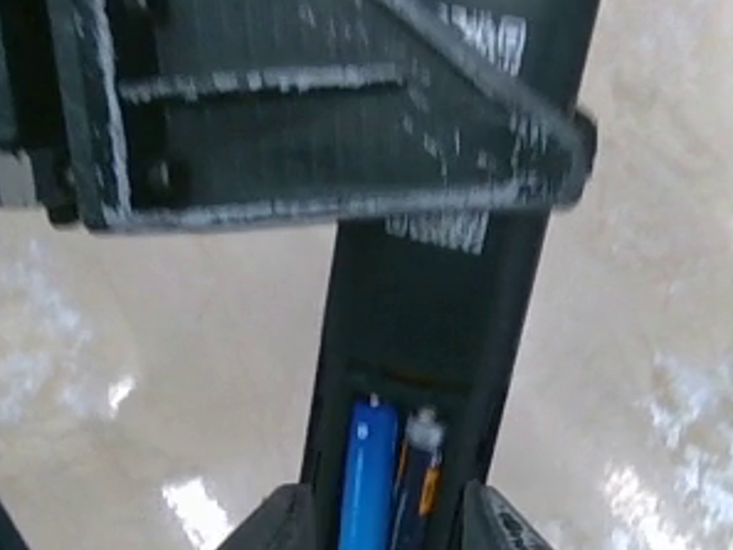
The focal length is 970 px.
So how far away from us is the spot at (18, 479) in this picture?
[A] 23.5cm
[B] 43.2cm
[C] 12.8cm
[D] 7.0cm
[B]
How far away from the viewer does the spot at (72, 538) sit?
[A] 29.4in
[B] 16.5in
[B]
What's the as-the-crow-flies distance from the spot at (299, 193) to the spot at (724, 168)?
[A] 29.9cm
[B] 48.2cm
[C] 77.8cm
[A]
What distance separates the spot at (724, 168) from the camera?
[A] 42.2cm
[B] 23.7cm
[A]
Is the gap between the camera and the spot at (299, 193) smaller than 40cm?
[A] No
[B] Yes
[B]
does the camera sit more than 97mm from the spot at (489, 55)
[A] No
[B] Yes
[B]
